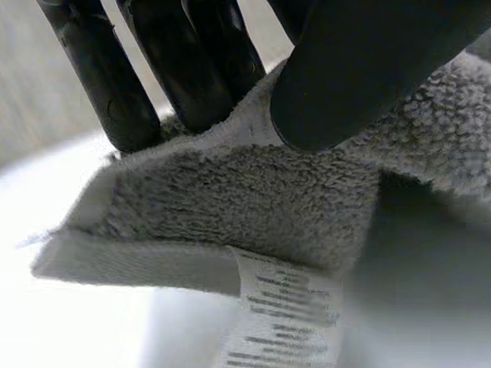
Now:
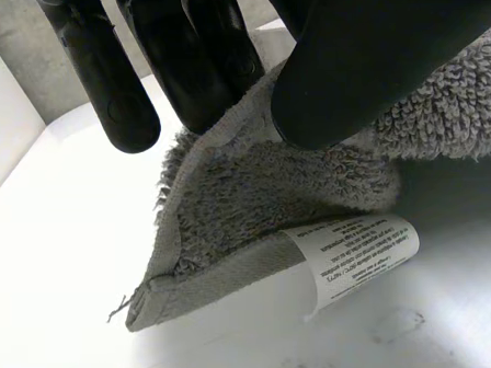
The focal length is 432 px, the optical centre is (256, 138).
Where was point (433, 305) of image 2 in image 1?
out of view
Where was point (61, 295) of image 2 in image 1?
out of view
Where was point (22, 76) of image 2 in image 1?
out of view
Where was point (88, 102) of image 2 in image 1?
[30, 156]
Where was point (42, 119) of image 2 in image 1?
out of view
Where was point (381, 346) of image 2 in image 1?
out of view
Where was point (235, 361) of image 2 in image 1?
out of view
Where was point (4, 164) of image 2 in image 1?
out of view
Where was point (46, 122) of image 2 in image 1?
out of view
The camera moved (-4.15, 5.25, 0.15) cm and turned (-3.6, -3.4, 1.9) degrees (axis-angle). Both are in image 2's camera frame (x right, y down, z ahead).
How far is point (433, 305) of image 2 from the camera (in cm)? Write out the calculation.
Same point in image 1: out of view, so can't triangulate
Estimated depth ≈ 14.3 cm
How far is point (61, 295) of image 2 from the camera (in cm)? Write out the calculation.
Same point in image 1: out of view, so can't triangulate
Estimated depth ≈ 23.2 cm
